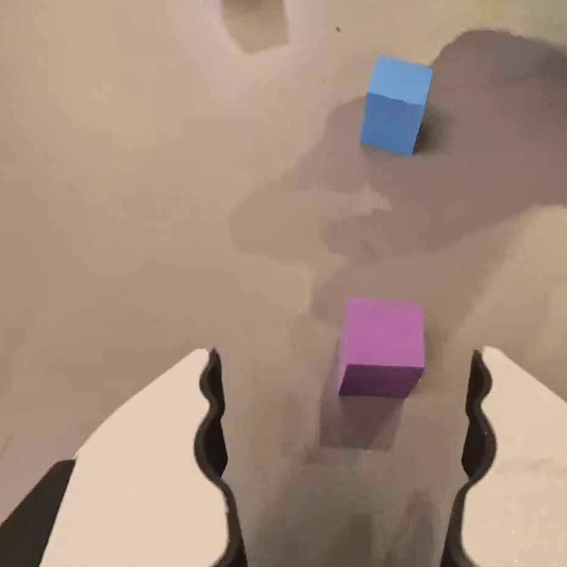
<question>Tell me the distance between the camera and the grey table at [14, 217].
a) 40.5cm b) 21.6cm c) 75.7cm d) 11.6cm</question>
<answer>b)</answer>
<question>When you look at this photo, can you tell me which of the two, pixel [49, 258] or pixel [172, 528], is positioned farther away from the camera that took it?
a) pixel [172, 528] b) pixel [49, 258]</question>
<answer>b)</answer>
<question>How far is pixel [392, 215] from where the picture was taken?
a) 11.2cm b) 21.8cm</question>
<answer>b)</answer>
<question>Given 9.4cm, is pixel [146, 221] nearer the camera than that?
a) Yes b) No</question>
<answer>b)</answer>
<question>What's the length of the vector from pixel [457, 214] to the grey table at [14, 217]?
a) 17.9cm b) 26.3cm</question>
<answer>a)</answer>
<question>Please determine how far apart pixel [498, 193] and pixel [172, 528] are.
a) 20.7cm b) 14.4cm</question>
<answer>a)</answer>
